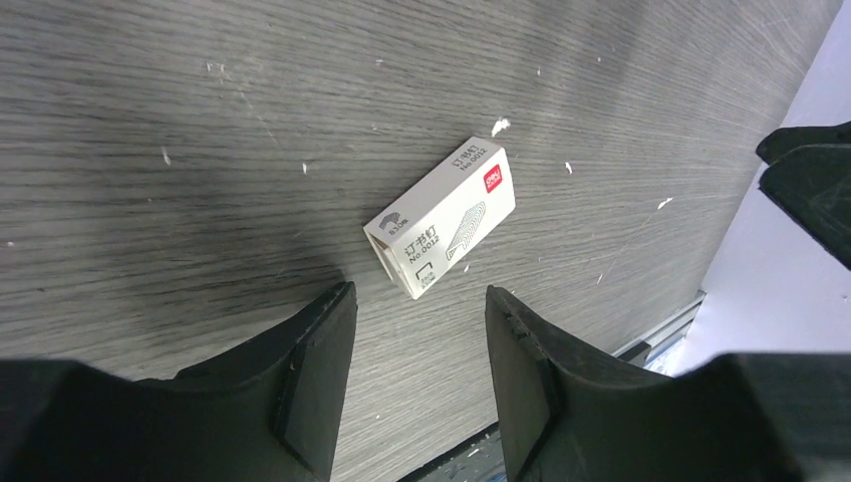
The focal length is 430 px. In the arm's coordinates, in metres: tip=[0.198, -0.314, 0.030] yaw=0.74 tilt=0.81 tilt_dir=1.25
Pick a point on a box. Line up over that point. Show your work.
Box: at (451, 210)
Spot straight below the gripper: (412, 293)
Error right in the picture ~ 0.015 m
Error up in the picture ~ 0.027 m
Picture right, in the arm's axes = (cos(yaw), sin(yaw)) = (cos(0.74), sin(0.74)) = (0.738, 0.674)
Picture up, in the arm's axes = (-sin(yaw), cos(yaw)) = (-0.674, 0.738)
Move = error right * picture right + error up * picture up = 0.015 * (0.738, 0.674) + 0.027 * (-0.674, 0.738) = (-0.007, 0.030) m
New position = tip + move = (0.198, -0.314) + (-0.007, 0.030) = (0.191, -0.284) m
Length of the move = sqrt((-0.007)**2 + 0.030**2) = 0.031 m
Already lined up (within 0.02 m)? 0.031 >= 0.02, so no
